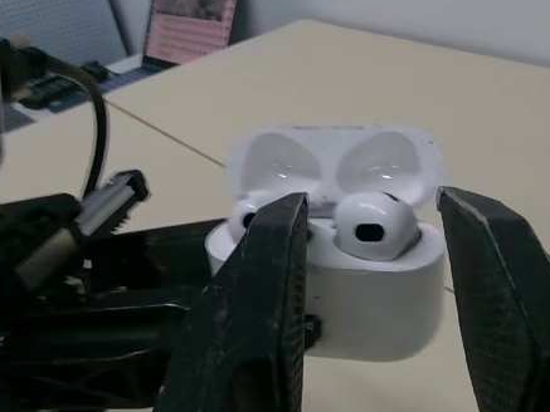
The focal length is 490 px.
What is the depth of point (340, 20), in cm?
82.0
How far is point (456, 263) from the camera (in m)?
0.087
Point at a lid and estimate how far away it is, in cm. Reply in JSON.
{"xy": [330, 162], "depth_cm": 11.1}
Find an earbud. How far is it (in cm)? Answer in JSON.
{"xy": [375, 224], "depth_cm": 10.0}
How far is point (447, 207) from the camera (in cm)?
9.3
